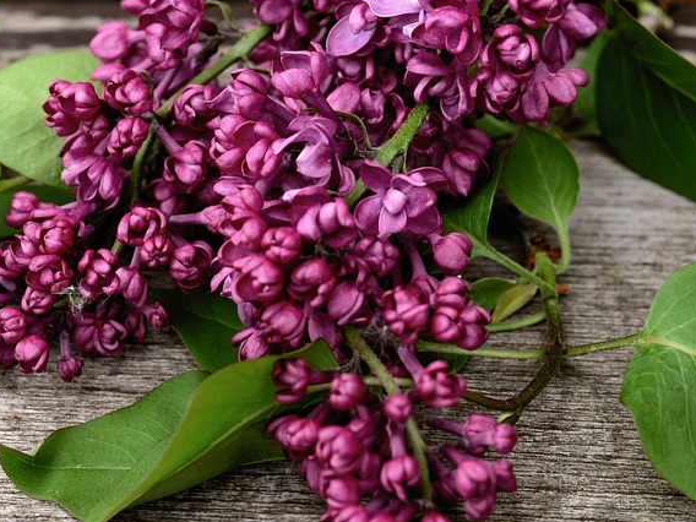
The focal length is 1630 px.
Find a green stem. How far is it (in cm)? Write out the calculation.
Location: (393, 390)
Edge pixels: (349, 327), (431, 499)
Apparent size = √((431 − 349)² + (499 − 327)²) = 191 px
True size ≈ 2.9 cm
Depth = focal length × true size ÷ apparent size = 1630 × 2.9 ÷ 191 = 24.7 cm
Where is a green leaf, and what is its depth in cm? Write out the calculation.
Location: (156, 444)
Edge pixels: (27, 494), (331, 365)
Apparent size = √((331 − 27)² + (494 − 365)²) = 330 px
True size ≈ 5.4 cm
Depth = focal length × true size ÷ apparent size = 1630 × 5.4 ÷ 330 = 26.7 cm
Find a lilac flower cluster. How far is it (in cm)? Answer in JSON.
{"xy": [304, 205], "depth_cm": 24.6}
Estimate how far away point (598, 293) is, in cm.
31.4
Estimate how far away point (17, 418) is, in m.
0.295
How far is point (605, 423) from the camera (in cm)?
28.8
